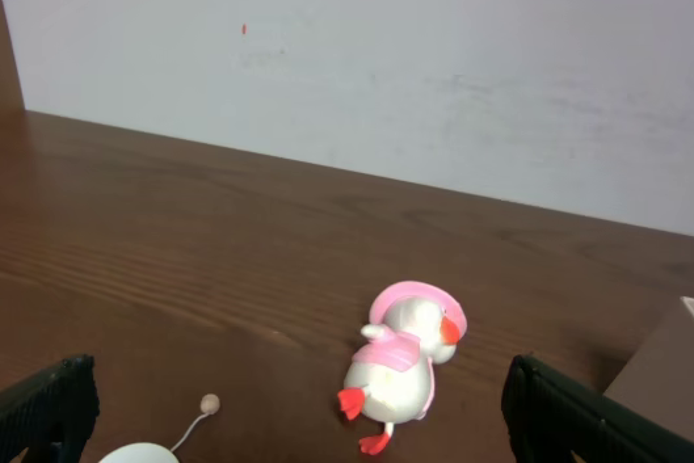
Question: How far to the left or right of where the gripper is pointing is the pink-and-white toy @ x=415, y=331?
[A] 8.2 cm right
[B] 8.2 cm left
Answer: A

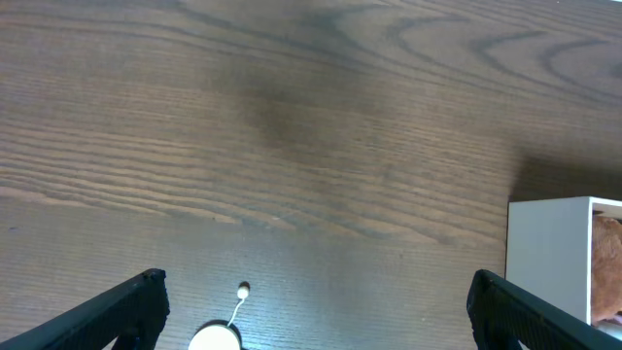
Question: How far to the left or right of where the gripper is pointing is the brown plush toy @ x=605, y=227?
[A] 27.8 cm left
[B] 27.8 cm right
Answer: B

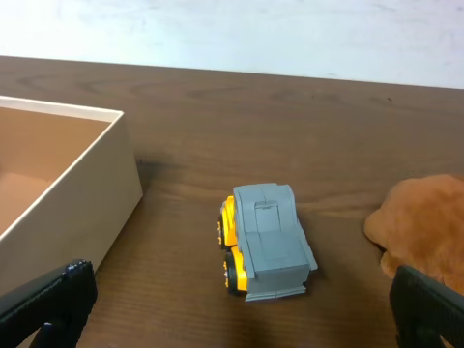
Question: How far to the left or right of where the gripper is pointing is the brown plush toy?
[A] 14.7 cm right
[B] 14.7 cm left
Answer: A

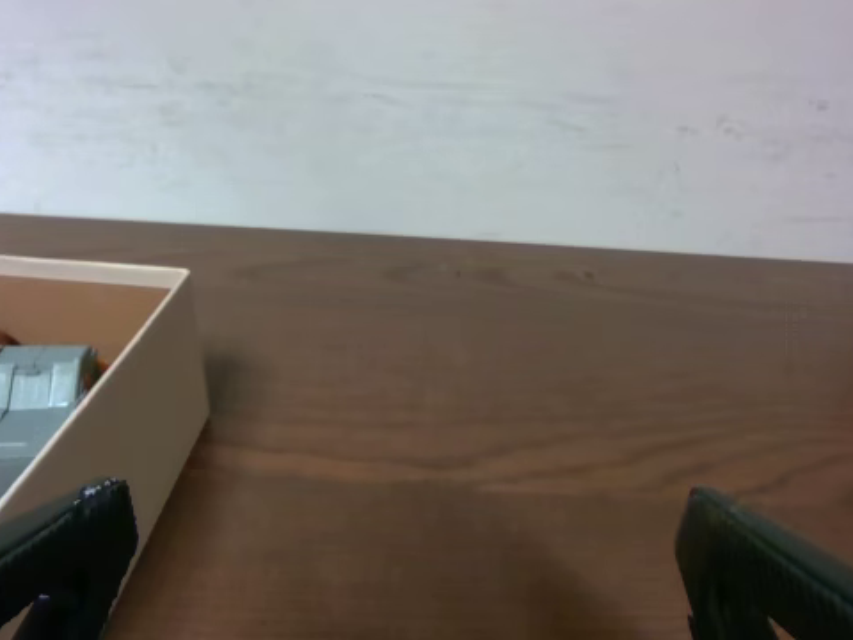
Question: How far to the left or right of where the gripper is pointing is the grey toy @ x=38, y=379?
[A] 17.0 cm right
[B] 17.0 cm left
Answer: B

